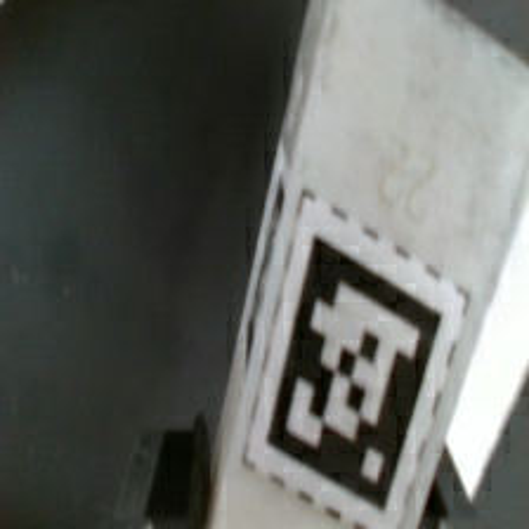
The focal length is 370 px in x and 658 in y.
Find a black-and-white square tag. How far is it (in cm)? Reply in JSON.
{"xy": [362, 341], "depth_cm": 6.2}
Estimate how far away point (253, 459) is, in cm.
6.6
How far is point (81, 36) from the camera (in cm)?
10.8
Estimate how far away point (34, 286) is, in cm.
12.2
